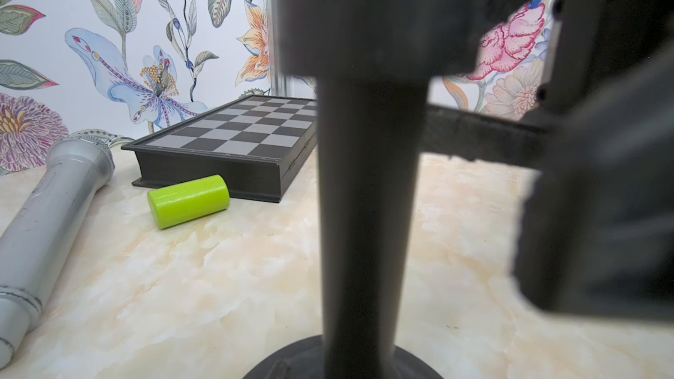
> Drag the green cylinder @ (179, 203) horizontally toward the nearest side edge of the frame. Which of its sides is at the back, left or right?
right
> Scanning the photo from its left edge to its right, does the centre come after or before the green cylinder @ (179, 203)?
after
